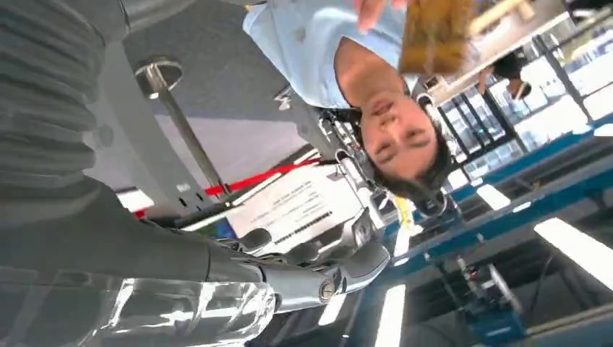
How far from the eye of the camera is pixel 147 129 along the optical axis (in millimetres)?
1392

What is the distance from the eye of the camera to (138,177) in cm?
135.2

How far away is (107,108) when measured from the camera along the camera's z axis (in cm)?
128.1

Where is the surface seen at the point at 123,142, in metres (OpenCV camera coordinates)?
(-0.773, -0.142, 1.308)

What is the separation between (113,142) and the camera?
4.358 ft

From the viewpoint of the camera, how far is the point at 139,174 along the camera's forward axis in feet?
4.408

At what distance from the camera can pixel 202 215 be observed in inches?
51.85

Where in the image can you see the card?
(434, 32)

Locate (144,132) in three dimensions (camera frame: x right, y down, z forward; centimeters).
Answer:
(-71.5, -19.1, 137.2)

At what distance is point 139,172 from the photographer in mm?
1339

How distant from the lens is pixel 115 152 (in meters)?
1.348
